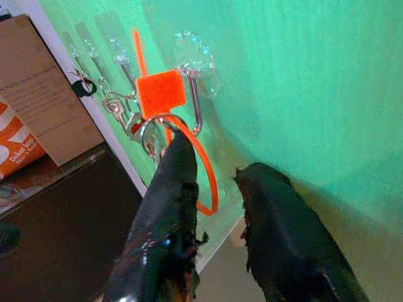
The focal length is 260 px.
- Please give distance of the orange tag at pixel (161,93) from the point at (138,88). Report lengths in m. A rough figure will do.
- It comes to 0.01 m.
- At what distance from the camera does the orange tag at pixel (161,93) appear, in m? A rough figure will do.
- Close to 0.10 m.
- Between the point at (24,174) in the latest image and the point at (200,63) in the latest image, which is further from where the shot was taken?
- The point at (24,174) in the latest image is the farther one.
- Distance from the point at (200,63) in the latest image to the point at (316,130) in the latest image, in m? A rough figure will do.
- Straight line: 0.05 m.
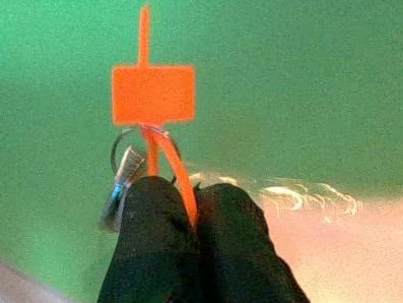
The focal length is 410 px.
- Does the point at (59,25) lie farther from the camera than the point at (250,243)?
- yes
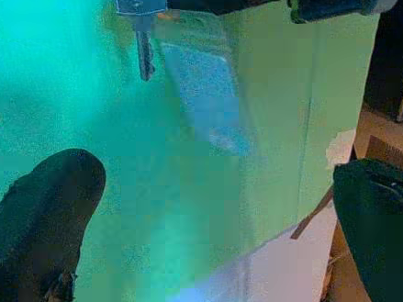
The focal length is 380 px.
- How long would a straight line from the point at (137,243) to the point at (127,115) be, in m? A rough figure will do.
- 0.11 m or so.
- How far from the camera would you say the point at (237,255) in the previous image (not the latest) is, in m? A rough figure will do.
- It's roughly 0.07 m from the lens.
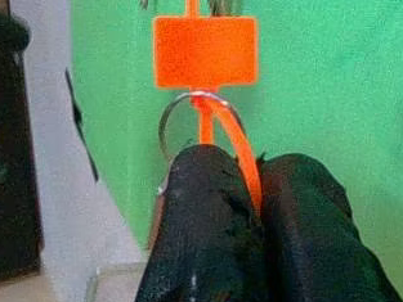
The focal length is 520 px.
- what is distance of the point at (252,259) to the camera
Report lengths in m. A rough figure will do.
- I'd say 0.07 m.
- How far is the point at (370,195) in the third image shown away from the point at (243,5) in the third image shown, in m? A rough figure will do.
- ~0.11 m
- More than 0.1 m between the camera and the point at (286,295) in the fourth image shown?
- no
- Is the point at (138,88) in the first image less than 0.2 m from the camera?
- yes
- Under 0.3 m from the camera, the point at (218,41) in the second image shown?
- yes
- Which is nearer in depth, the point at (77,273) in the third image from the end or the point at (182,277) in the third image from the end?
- The point at (182,277) in the third image from the end, it seems.
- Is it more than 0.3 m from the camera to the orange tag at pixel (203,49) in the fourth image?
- no
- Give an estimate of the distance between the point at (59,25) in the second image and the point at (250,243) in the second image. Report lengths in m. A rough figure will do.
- Roughly 0.13 m in a straight line.
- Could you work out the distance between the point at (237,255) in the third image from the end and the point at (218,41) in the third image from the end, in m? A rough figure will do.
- ~0.09 m
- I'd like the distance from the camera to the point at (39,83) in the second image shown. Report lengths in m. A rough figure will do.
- Approximately 0.18 m.
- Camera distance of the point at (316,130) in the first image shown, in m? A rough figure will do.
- That's 0.07 m.
